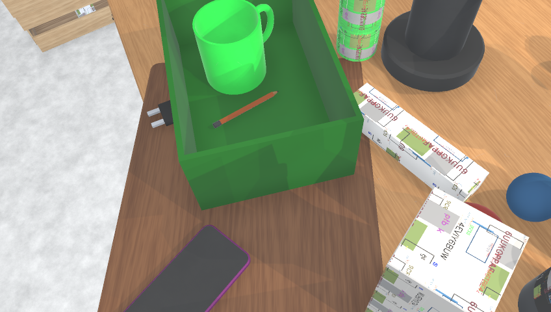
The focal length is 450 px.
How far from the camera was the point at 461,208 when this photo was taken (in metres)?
0.331

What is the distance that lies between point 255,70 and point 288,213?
0.212m

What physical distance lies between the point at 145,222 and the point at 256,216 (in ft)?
0.457

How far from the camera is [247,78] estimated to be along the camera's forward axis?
0.640 meters

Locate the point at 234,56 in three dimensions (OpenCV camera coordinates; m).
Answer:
(-0.054, -0.131, 0.597)

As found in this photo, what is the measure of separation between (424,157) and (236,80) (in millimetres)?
274

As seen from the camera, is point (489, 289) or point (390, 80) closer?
point (489, 289)

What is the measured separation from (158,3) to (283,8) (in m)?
0.201

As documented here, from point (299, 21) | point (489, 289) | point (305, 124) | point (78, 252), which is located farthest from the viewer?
point (78, 252)

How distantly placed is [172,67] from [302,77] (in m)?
0.204

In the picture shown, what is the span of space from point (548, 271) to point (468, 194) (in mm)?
116

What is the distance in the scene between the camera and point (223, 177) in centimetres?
51.5

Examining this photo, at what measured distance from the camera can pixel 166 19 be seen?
23.91 inches

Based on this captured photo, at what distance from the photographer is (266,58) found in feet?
2.283

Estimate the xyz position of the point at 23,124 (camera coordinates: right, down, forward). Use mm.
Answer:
(-1025, -128, 1837)

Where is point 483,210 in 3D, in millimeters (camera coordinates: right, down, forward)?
(218, 57, 474)

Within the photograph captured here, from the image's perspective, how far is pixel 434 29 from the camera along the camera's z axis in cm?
58.8

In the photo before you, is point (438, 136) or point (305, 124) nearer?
point (438, 136)

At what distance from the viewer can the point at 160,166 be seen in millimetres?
608

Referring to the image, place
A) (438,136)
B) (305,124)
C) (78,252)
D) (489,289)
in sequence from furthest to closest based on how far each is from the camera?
(78,252) → (305,124) → (438,136) → (489,289)

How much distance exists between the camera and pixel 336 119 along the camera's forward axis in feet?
1.904

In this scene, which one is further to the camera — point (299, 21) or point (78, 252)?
point (78, 252)

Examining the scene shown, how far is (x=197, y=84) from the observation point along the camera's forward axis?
0.676 m
